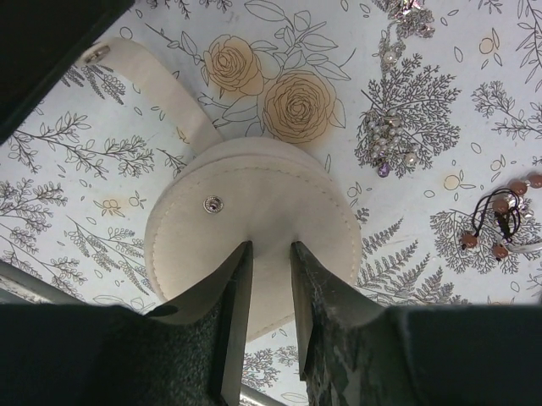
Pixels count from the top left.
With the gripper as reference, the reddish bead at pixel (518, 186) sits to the right.
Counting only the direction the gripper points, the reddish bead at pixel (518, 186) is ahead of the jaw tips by 48 millimetres.
